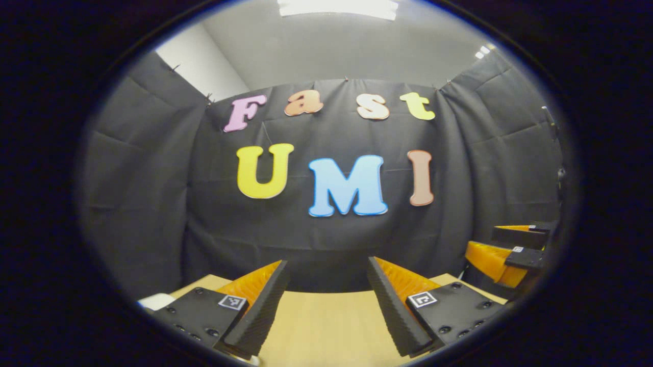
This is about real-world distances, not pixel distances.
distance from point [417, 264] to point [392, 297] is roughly 435 millimeters
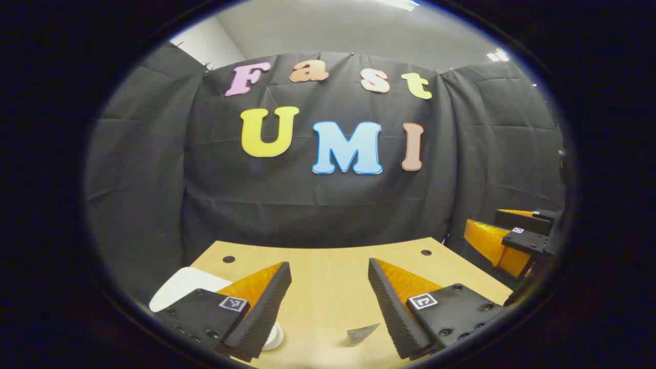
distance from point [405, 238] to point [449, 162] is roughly 486 millimeters
